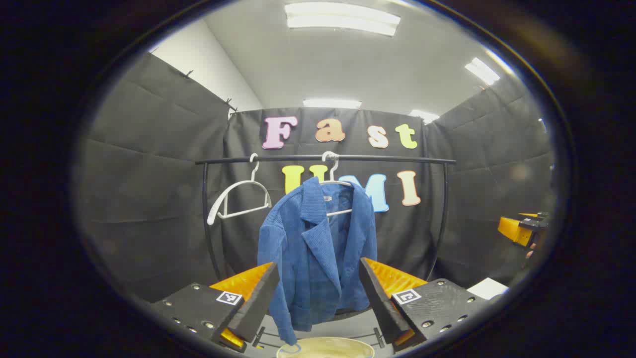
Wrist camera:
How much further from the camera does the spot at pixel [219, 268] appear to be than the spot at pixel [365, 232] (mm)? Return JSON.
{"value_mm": 349}

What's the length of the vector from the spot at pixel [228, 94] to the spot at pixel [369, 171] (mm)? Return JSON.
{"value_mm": 2249}

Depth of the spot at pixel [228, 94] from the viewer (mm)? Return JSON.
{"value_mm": 1715}

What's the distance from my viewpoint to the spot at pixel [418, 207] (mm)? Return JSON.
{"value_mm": 1065}

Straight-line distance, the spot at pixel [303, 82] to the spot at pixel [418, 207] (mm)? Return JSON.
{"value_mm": 3022}

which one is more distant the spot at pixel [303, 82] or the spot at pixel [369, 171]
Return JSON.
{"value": "spot at pixel [303, 82]"}

